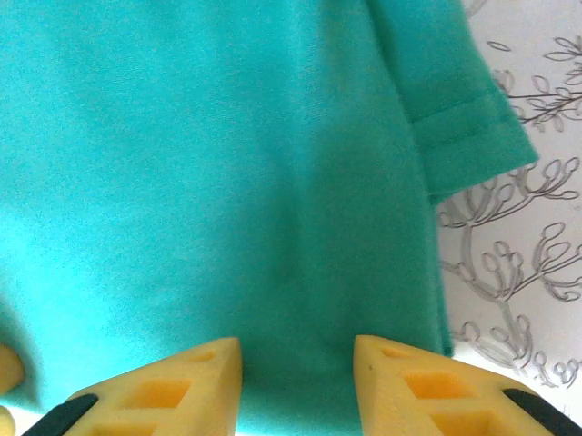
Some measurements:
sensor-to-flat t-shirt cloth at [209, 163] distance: 4.1 in
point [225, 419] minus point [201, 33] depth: -1.2 in
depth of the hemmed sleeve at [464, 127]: 3.7 in
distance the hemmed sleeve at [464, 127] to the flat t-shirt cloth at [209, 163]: 2.8 in
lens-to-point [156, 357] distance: 4.5 in
